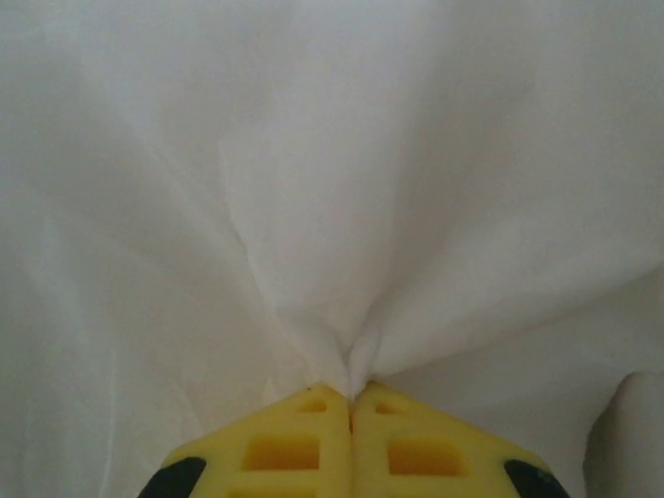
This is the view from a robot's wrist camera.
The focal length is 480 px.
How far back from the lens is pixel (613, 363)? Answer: 3.3 inches
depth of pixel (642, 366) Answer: 3.3 inches
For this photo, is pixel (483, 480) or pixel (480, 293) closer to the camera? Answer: pixel (483, 480)
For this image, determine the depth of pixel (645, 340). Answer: 3.3 inches
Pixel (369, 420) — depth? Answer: 3.0 inches
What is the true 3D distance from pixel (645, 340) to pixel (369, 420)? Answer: 2.1 inches
